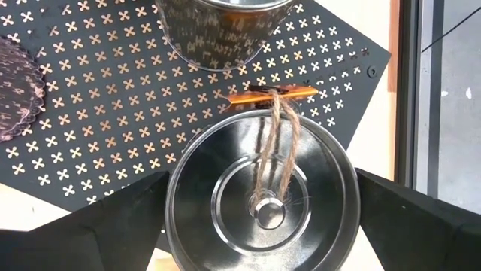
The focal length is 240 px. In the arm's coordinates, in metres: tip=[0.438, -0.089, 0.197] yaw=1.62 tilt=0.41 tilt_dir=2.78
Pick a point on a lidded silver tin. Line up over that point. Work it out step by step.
Lidded silver tin: pixel (261, 185)
Where the gripper would land: (261, 178)
Gap right in the picture ≈ -0.003 m
Gap up in the picture ≈ -0.001 m
Picture right, in the arm's axes = (cos(yaw), sin(yaw)) = (cos(1.62), sin(1.62)) = (-0.049, 0.999)
Picture up, in the arm's axes = (-sin(yaw), cos(yaw)) = (-0.999, -0.049)
Move = gap right × picture right + gap up × picture up = -0.003 × (-0.049, 0.999) + (-0.001) × (-0.999, -0.049) = (0.001, -0.003) m
Target = tip + move = (0.438, -0.089) + (0.001, -0.003) = (0.439, -0.092) m
Distance to move = √(0.001² + (-0.003)²) = 0.003 m
Lined up before the move (within 0.02 m)? 0.003 < 0.02, so yes
